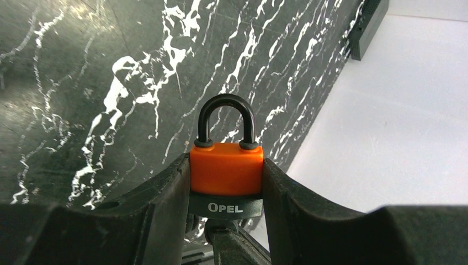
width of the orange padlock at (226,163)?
I'd estimate 4.0 cm.
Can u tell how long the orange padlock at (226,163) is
My estimate is 7.1 cm.
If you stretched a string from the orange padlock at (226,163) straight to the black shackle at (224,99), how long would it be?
It's about 3.4 cm.
